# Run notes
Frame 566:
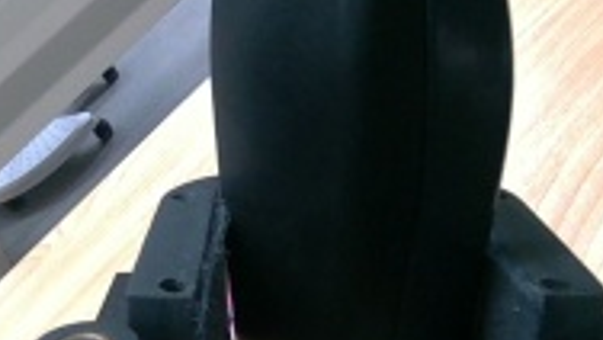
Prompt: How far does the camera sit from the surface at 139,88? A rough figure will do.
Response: 7 ft

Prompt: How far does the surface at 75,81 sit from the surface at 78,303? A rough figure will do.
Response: 4 ft

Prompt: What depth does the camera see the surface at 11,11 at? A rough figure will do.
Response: 4 ft

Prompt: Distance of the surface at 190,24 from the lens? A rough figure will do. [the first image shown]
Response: 7 ft

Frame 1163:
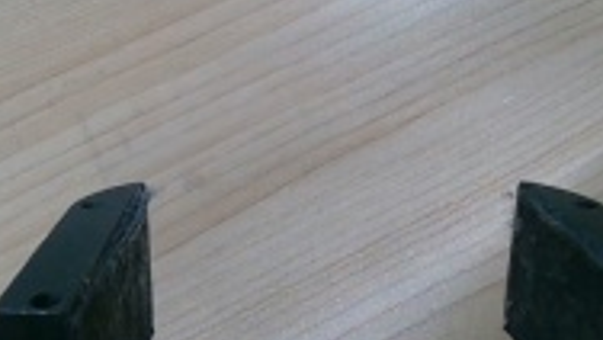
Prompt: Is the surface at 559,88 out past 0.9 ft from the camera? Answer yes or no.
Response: no

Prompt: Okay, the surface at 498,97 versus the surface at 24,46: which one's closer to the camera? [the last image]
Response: the surface at 498,97

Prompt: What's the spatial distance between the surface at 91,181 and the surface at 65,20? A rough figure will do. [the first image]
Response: 2 ft

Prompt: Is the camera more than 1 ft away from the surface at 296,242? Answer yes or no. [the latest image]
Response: no

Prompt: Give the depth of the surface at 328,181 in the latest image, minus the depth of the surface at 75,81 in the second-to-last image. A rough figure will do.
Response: -4 ft

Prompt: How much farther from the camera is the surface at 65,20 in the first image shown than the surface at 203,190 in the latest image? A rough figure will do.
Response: 4 ft

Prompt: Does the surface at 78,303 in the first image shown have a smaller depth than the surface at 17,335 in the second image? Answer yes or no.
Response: no

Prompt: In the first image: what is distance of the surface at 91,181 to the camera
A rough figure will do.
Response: 6 ft

